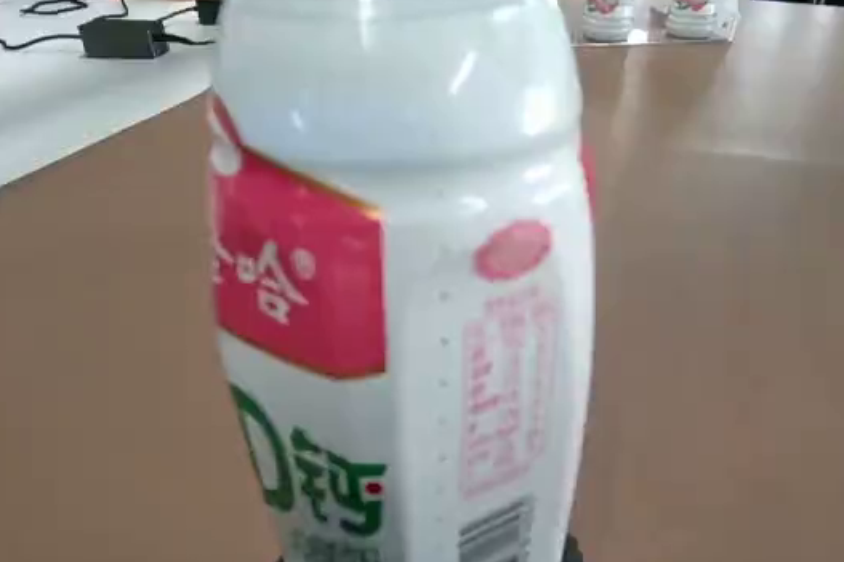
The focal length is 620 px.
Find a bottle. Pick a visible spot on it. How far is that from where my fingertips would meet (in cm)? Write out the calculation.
Where the fingertips would meet: pixel (437, 561), depth ≈ 15.6 cm
Bottle: pixel (401, 223), depth ≈ 6.7 cm
Forward = object depth - fingertip depth = 6.7 - 15.6 = -8.9 cm
Right of the fingertips ≈ 0.1 cm
Down from the fingertips ≈ -6.5 cm
Distance = √(forward² + right² + down²) = √((-8.9)² + 0.1² + (-6.5)²) = 11.0 cm
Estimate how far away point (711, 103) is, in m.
0.605
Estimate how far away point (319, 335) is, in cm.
7.3
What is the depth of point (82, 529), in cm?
21.4
